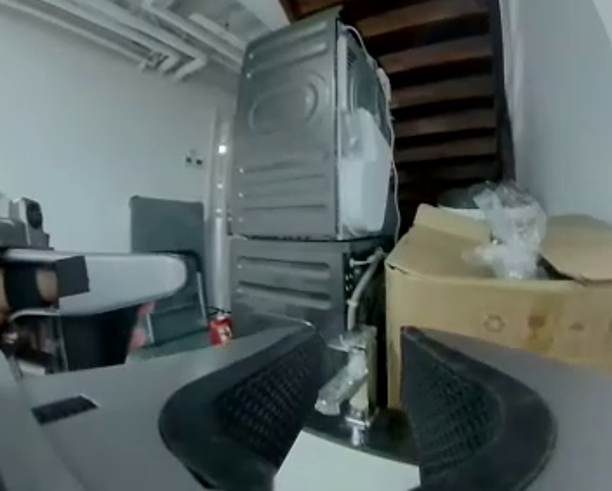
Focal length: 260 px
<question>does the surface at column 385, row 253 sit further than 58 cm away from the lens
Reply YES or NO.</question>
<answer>YES.</answer>
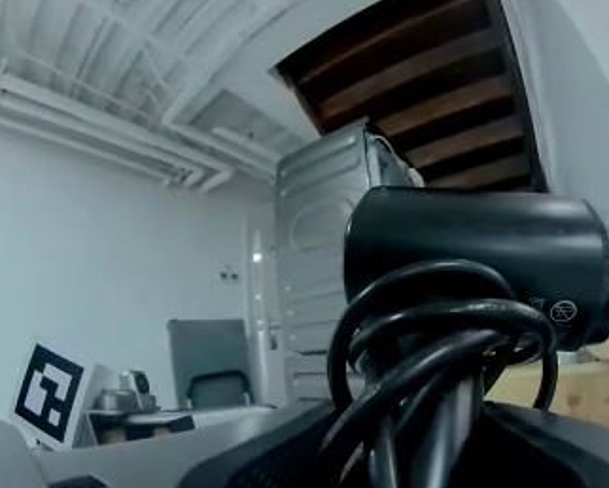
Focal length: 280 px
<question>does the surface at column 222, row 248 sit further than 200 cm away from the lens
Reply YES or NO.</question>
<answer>YES.</answer>
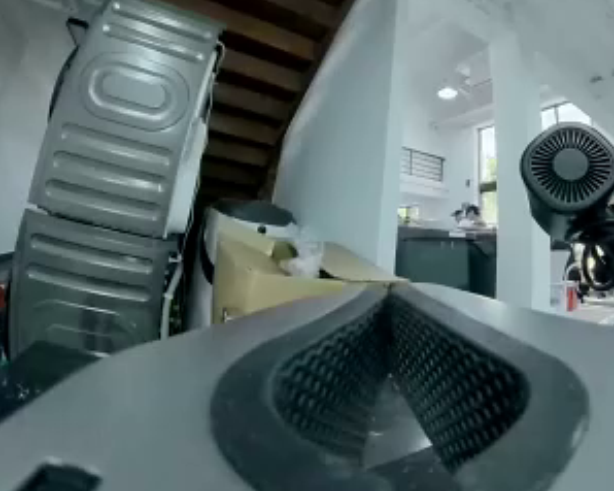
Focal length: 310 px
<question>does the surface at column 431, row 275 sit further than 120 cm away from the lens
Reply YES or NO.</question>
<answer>YES.</answer>
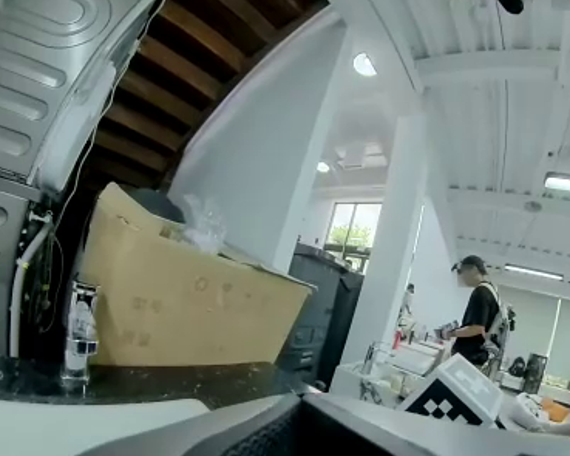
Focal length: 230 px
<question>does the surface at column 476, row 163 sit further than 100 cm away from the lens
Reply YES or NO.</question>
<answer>YES.</answer>
